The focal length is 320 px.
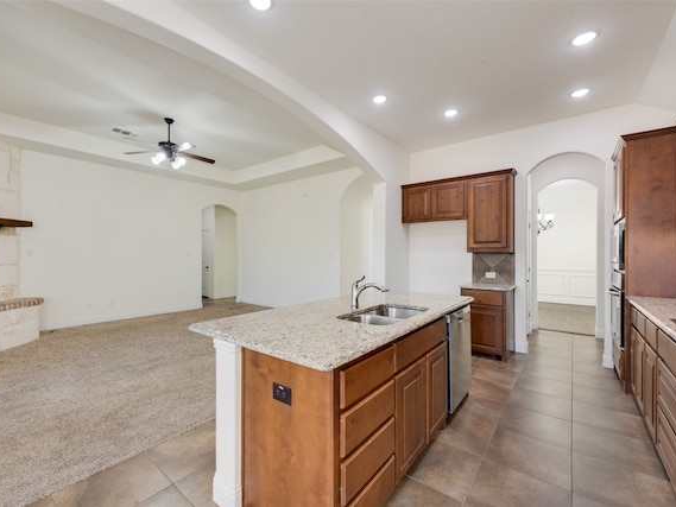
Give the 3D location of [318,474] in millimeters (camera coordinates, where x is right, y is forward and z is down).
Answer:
(-82, 1303, 914)

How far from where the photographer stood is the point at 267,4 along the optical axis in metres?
2.10

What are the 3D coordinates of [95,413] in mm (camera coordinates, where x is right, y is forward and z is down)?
(-1957, 2482, 1292)

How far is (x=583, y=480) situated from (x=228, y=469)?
2.03m

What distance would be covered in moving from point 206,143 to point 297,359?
16.5ft

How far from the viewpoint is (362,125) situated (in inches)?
161

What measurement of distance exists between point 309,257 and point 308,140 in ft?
8.06

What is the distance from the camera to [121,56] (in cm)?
279

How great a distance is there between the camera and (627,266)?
2.88m

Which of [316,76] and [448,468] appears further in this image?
[316,76]

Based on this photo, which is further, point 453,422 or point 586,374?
point 586,374

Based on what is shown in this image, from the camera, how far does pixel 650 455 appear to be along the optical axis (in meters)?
2.11

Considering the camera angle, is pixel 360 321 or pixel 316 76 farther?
pixel 316 76

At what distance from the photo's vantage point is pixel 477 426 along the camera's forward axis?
8.00 ft

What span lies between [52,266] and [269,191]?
4176mm

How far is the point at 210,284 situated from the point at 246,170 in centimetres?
360

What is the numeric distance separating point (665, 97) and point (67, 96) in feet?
21.0

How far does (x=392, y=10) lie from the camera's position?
2190 millimetres

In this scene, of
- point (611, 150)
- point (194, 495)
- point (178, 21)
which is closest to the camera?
point (194, 495)

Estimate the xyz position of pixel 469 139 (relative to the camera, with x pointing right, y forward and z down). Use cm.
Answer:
(190, 463, -165)

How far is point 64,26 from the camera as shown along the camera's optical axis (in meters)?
2.37

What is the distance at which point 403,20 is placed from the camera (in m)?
2.29

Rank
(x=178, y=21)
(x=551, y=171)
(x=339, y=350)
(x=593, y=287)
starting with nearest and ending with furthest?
(x=339, y=350)
(x=178, y=21)
(x=551, y=171)
(x=593, y=287)
